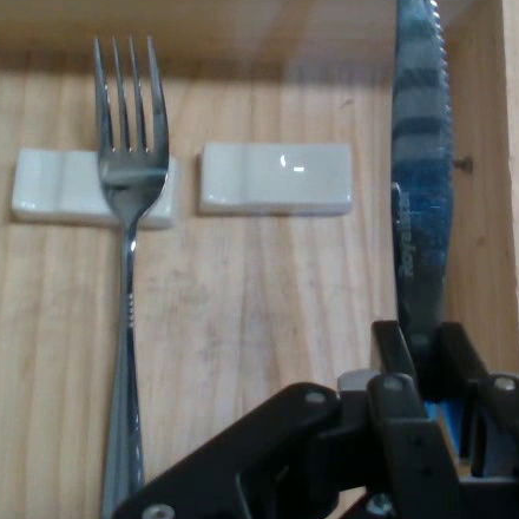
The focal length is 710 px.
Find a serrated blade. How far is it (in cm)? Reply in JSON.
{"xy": [421, 111], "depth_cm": 17.6}
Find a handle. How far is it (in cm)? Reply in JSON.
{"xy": [125, 471], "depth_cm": 32.5}
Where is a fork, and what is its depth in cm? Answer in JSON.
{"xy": [132, 172], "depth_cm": 33.4}
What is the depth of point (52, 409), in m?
0.331
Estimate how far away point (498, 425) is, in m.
0.124
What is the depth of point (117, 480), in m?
0.324
